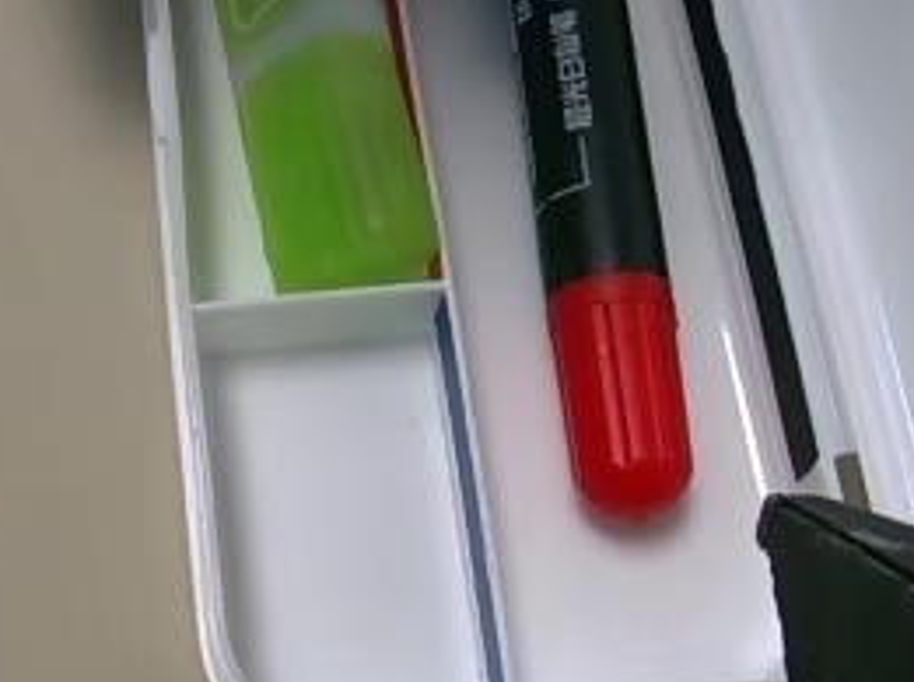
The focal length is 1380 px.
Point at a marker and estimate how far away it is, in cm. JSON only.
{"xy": [614, 323], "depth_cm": 19.1}
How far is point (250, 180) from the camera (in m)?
0.209
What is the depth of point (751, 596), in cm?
18.8
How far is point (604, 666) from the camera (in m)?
0.185
